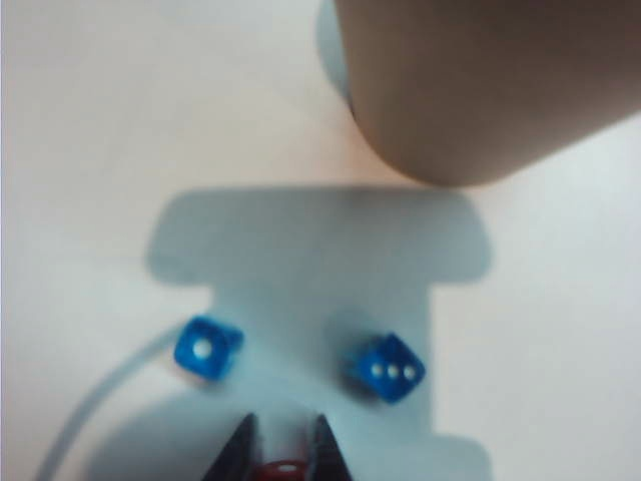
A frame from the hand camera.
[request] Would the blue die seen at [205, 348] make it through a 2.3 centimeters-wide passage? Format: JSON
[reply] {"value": true}
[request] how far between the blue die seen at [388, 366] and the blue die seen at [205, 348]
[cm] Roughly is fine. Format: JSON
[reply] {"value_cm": 4}
